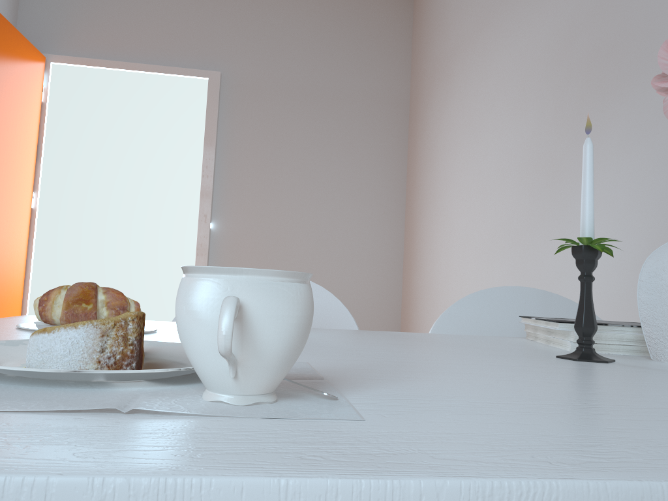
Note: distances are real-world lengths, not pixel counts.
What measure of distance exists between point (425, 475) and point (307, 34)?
3.45m

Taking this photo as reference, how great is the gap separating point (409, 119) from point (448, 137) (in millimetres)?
715

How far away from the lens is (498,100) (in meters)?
2.22

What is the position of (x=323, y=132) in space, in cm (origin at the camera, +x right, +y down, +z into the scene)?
(4, -65, 336)

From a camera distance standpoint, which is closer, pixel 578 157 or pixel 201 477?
pixel 201 477

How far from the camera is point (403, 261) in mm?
3361

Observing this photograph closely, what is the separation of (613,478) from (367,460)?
0.29 feet

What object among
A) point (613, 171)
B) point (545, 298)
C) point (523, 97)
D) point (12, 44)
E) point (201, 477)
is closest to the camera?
point (201, 477)

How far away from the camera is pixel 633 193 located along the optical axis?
1.42 meters

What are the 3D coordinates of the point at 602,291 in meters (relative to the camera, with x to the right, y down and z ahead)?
(0.75, 0.12, 1.52)

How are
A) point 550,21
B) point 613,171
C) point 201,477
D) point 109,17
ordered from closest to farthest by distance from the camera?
1. point 201,477
2. point 613,171
3. point 550,21
4. point 109,17

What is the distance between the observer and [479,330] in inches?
46.1

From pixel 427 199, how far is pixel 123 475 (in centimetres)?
290

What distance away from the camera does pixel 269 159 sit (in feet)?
10.8

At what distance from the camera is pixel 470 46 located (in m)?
2.54

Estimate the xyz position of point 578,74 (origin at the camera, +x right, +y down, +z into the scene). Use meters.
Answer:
(0.77, -0.50, 1.69)

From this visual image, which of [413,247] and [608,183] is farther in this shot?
[413,247]

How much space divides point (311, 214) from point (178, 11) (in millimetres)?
1384

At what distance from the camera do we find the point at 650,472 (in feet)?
0.71

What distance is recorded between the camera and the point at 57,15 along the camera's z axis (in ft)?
10.5

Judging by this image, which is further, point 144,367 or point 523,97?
point 523,97

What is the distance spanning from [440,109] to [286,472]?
2863 mm

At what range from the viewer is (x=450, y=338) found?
94 centimetres
